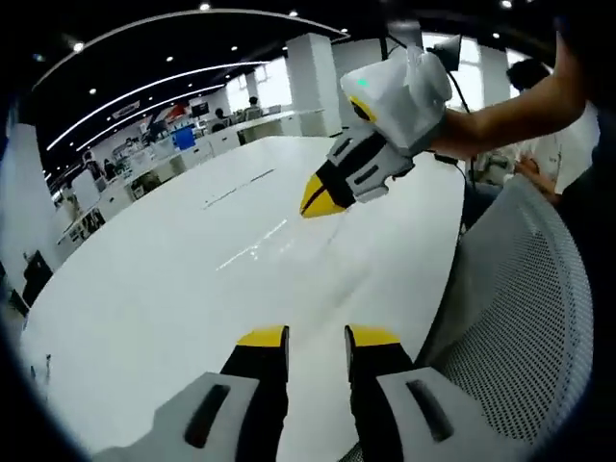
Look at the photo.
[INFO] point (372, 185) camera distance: 18.2 centimetres
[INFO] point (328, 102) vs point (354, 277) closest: point (354, 277)
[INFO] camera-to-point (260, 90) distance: 502.1 centimetres
